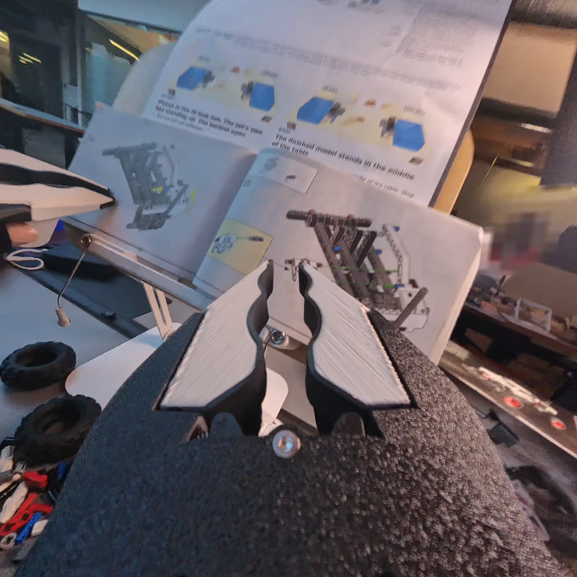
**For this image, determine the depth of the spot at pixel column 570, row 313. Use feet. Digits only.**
4.2

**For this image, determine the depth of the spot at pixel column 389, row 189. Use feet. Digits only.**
0.6

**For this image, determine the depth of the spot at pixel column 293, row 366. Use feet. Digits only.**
1.3

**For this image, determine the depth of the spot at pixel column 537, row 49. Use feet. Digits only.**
7.3

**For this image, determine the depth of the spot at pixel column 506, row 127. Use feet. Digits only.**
9.6

